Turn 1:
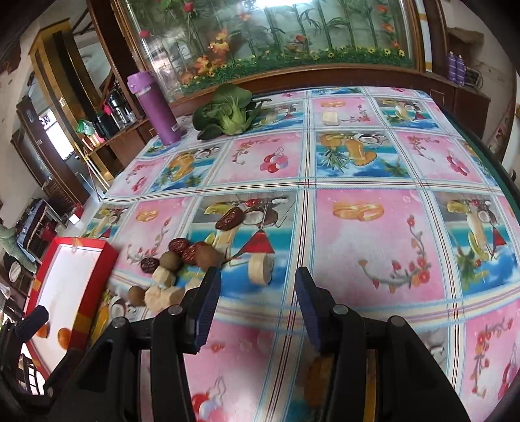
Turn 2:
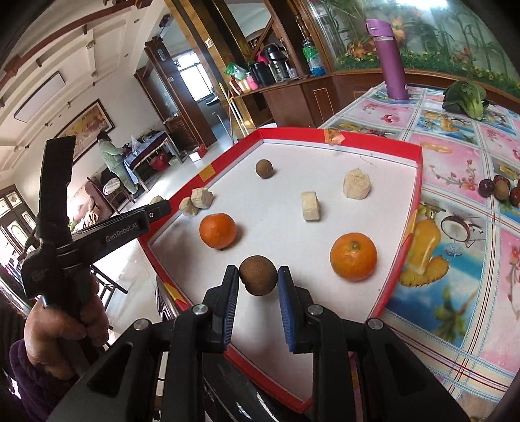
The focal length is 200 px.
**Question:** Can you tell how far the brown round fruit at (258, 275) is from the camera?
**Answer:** 11.7 cm.

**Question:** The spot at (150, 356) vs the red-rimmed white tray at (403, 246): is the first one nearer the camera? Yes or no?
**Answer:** Yes.

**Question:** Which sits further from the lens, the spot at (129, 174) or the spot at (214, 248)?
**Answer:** The spot at (129, 174).

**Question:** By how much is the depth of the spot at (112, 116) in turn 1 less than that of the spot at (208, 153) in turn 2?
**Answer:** 191.0 cm.

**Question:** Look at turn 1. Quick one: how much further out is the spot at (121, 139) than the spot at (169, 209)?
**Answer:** 96.0 cm.

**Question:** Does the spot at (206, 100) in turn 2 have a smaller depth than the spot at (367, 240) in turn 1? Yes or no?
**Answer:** No.

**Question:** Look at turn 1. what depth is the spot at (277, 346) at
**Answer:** 12.7 cm.

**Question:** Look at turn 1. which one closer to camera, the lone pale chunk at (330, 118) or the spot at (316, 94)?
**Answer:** The lone pale chunk at (330, 118).

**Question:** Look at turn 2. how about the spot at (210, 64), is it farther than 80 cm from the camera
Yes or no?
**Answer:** Yes.

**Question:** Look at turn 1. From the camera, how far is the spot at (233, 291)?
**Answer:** 16.7 cm.

